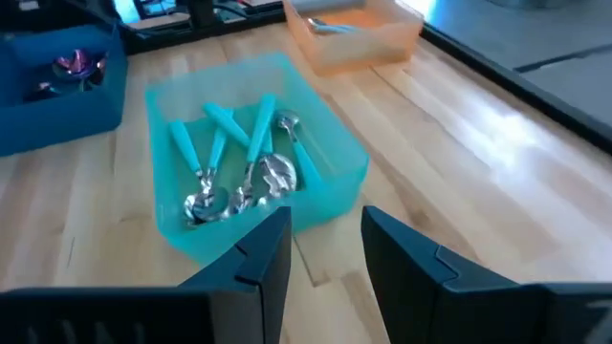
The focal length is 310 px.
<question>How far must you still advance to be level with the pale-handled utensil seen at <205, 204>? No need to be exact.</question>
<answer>About 7 inches</answer>
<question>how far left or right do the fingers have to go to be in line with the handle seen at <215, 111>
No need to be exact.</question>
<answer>Left by 5 inches</answer>
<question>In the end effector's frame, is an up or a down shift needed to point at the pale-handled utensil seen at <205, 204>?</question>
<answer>Down</answer>
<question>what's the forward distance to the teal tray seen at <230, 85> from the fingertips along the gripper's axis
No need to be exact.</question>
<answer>About 14 inches</answer>
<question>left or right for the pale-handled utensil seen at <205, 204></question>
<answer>Left</answer>
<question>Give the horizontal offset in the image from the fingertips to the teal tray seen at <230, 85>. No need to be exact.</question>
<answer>Left by 4 inches</answer>
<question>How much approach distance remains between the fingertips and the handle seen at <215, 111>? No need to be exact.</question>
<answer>About 13 inches</answer>
